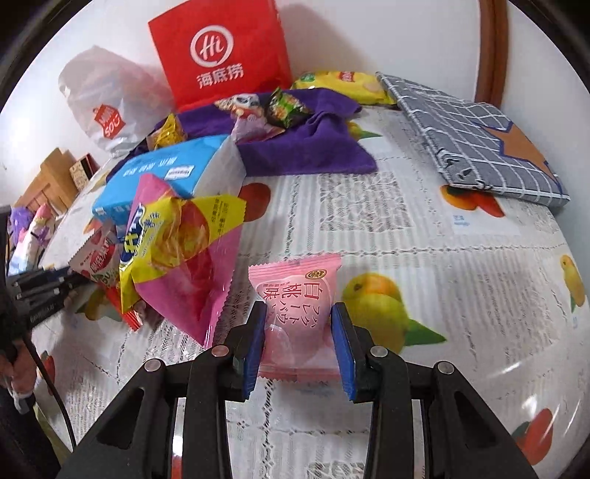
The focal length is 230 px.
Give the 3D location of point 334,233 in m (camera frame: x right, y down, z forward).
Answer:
(0.027, -0.013, 0.174)

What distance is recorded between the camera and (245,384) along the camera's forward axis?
6.4 cm

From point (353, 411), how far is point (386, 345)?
1.71 inches

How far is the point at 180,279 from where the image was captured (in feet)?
0.392

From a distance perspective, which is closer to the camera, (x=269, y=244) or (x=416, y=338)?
(x=416, y=338)

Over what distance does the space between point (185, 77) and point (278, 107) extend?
0.236 metres

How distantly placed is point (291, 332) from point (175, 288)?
71mm

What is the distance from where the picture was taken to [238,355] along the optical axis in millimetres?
73

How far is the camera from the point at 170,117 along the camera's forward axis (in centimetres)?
25.1

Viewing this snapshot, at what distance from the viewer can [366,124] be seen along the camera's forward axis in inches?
10.82

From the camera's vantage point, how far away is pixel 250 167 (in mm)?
223

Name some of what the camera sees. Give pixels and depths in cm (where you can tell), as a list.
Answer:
- bench (443, 258): 14.6 cm
- pink peach candy pouch (295, 313): 11.2 cm
- purple towel (306, 147): 20.0 cm
- red bag (221, 55)

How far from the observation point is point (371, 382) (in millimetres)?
63

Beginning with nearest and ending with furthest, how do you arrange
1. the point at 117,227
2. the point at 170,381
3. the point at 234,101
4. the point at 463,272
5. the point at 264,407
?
the point at 170,381 < the point at 264,407 < the point at 463,272 < the point at 117,227 < the point at 234,101

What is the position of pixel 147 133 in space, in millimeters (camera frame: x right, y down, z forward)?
(-332, -256, 364)

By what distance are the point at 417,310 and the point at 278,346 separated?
90 millimetres

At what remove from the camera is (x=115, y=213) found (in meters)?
0.165

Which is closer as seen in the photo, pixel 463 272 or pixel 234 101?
pixel 463 272
